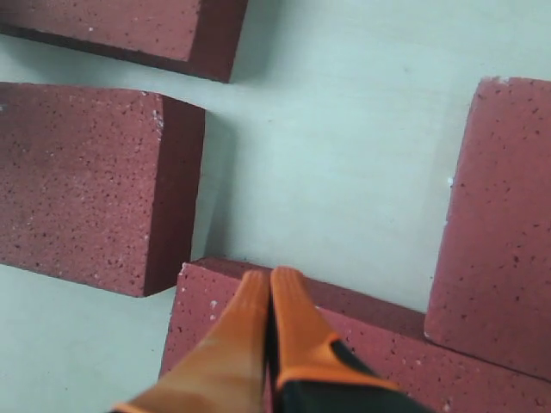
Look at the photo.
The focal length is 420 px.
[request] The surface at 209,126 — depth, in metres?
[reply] 0.283 metres, roughly.
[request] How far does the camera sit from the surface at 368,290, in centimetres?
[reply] Looks like 24.5 centimetres.
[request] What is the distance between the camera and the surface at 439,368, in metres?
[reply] Somewhere near 0.183 metres.
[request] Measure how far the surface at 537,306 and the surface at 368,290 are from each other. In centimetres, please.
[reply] My estimate is 9.0 centimetres.
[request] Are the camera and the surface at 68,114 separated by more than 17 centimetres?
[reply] Yes
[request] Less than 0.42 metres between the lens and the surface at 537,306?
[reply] Yes
